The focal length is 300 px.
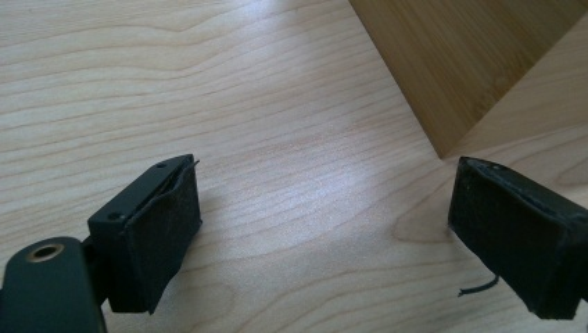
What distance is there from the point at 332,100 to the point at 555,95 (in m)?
0.07

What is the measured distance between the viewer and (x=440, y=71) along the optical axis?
104 mm

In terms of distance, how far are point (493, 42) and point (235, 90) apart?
0.295 ft

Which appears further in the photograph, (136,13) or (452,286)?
(136,13)

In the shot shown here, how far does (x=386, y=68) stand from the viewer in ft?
0.44

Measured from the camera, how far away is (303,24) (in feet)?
0.47

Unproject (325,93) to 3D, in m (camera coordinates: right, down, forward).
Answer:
(0.013, -0.030, 0.126)

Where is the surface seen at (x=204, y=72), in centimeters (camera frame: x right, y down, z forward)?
(-3.8, -4.0, 12.8)

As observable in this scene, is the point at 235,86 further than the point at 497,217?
Yes

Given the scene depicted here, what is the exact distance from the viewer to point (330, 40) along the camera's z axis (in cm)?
14.0

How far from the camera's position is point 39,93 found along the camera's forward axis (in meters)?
0.12

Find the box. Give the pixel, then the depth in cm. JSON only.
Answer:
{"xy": [444, 77], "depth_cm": 10.2}

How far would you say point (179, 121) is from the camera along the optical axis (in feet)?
0.38

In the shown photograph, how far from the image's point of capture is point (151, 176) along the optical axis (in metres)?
0.07

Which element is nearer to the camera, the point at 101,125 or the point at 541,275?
the point at 541,275

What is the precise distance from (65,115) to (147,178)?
7.3 centimetres

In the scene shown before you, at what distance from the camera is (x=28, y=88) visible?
12.2 centimetres

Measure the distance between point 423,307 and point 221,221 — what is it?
68 millimetres
